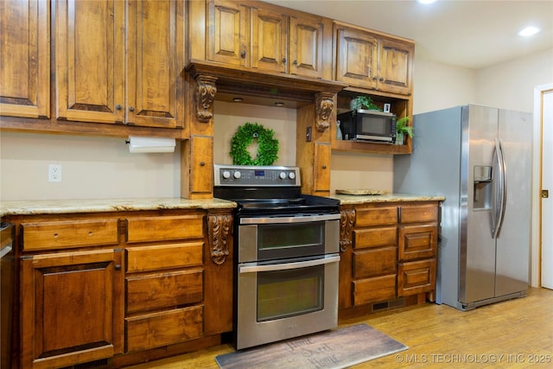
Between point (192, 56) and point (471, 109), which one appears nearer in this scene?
point (192, 56)

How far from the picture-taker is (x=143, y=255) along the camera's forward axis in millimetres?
1981

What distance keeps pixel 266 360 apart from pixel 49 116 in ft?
6.47

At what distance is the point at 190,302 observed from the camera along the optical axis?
2.11 m

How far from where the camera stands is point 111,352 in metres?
1.92

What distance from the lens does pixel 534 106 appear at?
3613mm

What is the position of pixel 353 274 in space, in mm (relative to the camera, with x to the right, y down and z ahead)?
(610, 709, 2686)

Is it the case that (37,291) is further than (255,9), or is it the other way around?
(255,9)

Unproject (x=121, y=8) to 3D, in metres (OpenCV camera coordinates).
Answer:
(-0.99, -1.13, 2.18)

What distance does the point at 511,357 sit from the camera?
215 cm

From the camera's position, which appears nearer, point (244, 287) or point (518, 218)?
point (244, 287)

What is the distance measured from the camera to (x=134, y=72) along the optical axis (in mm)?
2232

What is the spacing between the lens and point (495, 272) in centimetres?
308

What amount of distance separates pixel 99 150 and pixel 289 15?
69.7 inches

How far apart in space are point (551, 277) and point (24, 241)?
4.51 meters

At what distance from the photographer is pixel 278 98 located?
2715mm

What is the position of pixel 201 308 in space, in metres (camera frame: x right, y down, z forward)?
(-0.47, 0.78, 2.14)

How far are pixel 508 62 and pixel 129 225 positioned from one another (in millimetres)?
4309

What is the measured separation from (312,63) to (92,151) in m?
1.82

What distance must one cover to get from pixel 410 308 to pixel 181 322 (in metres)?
1.98

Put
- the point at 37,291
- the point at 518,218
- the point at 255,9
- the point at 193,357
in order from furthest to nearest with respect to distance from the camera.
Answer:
1. the point at 518,218
2. the point at 255,9
3. the point at 193,357
4. the point at 37,291

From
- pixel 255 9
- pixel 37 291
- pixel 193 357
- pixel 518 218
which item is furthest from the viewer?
pixel 518 218

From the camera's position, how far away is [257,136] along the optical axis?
2902 millimetres
